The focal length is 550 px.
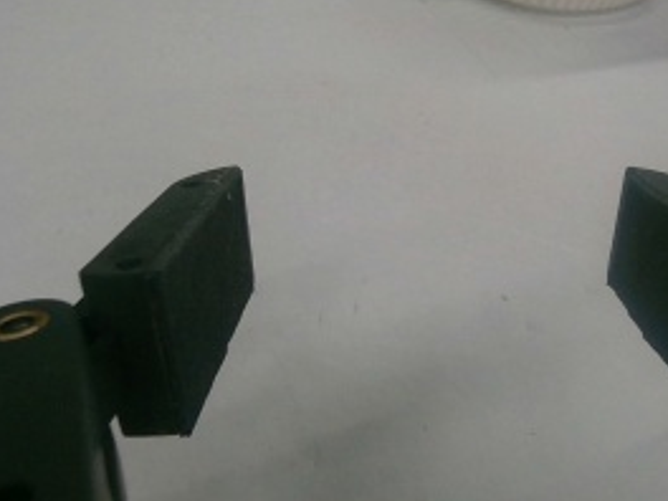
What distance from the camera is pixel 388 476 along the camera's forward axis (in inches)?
4.80

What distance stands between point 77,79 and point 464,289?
16.1cm

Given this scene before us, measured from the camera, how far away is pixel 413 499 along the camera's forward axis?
11.9cm

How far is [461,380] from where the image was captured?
0.448 ft

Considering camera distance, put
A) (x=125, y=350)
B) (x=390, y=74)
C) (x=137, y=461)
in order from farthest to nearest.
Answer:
(x=390, y=74)
(x=137, y=461)
(x=125, y=350)

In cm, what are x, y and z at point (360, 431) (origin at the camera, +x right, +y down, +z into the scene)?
(0.7, 4.2, 12.8)

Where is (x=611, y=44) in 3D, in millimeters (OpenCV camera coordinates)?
(134, -100, 248)

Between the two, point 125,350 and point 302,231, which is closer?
point 125,350

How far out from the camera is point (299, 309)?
15.0cm

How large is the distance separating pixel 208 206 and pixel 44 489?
0.160 feet

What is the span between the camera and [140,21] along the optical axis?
0.242 m

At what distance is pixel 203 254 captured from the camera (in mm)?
87

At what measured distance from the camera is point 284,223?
169mm

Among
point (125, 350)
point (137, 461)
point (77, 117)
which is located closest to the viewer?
point (125, 350)

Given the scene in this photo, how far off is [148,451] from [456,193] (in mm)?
116

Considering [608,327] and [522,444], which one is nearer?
[522,444]

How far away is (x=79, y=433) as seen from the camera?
57 millimetres

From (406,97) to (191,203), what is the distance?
0.469 feet

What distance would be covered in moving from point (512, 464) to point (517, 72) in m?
0.170

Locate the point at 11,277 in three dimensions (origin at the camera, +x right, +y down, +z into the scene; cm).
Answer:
(-8.4, 0.7, 15.6)

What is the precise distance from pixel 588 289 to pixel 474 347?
4.2 centimetres

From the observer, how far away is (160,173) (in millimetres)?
182

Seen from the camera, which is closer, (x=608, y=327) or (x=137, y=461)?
(x=137, y=461)
